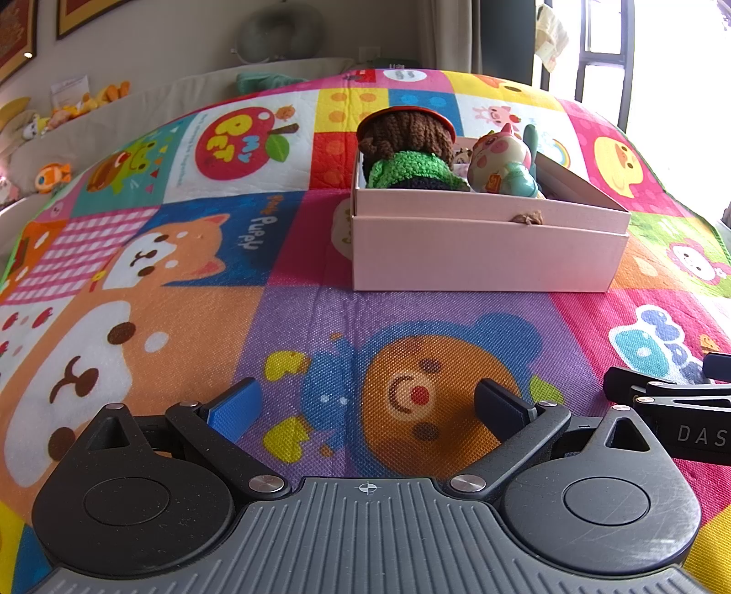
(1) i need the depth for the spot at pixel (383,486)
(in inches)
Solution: 2.4 inches.
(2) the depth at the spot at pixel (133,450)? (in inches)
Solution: It's about 2.4 inches away.
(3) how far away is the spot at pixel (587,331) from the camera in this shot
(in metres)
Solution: The camera is 0.191 metres from the spot at pixel (587,331).
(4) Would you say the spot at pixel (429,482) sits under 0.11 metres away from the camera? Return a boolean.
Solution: true
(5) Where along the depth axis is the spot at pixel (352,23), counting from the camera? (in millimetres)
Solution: It's about 958 millimetres away.
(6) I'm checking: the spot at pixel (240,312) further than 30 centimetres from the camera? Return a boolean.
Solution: false
